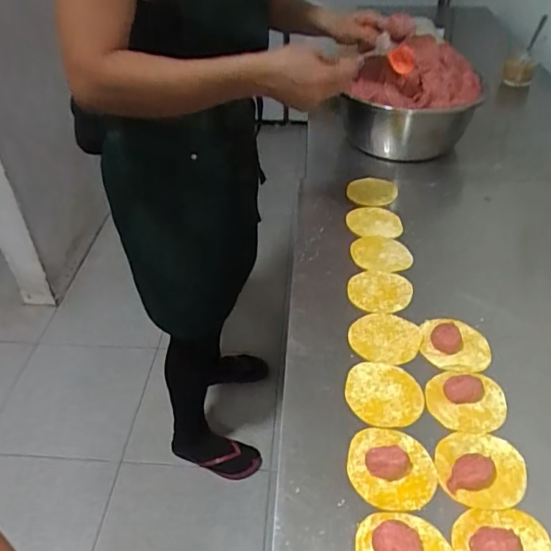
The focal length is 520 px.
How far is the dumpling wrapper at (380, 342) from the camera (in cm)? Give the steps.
Edge pixels: (347, 331), (420, 344)
Real size ≈ 9.0 cm
Apparent size = √((420 - 347)² + (344 - 331)²) = 74 px
Distance from the camera = focal length × real size / apparent size = 520 × 9.0 / 74 = 63.2 cm
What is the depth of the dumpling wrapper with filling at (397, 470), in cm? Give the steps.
Edge pixels: (346, 470), (436, 471)
Real size ≈ 8.7 cm
Apparent size = √((436 - 346)² + (471 - 470)²) = 90 px
Distance from the camera = focal length × real size / apparent size = 520 × 8.7 / 90 = 50.3 cm
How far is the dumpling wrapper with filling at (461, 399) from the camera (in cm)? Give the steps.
Edge pixels: (425, 402), (507, 402)
Real size ≈ 8.8 cm
Apparent size = 507 - 425 = 82 px
Distance from the camera = focal length × real size / apparent size = 520 × 8.8 / 82 = 55.8 cm
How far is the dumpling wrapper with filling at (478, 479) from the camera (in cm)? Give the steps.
Edge pixels: (435, 467), (526, 467)
Real size ≈ 8.7 cm
Apparent size = 526 - 435 = 91 px
Distance from the camera = focal length × real size / apparent size = 520 × 8.7 / 91 = 49.7 cm
